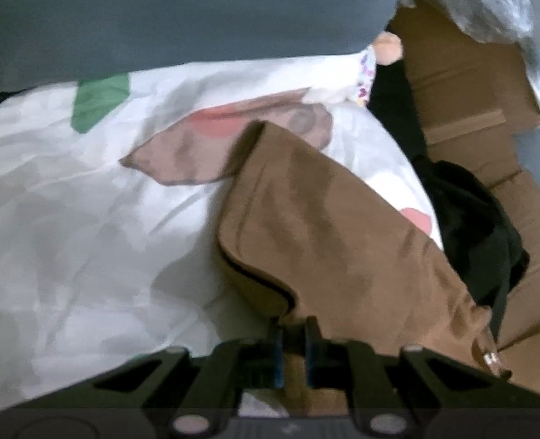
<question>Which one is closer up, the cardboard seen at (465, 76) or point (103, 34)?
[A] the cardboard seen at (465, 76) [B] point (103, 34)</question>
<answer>[B]</answer>
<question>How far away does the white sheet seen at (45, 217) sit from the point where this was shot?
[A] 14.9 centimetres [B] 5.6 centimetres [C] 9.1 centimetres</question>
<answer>[A]</answer>
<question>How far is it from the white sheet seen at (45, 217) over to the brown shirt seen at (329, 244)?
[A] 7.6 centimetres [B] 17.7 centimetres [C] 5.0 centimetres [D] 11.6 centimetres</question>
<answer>[B]</answer>
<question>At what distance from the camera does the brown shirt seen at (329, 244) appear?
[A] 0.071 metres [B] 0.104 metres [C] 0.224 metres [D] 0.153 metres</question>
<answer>[C]</answer>
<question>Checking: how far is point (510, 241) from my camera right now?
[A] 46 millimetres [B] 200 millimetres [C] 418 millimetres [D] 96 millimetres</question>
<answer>[C]</answer>
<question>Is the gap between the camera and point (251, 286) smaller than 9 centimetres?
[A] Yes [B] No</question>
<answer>[B]</answer>
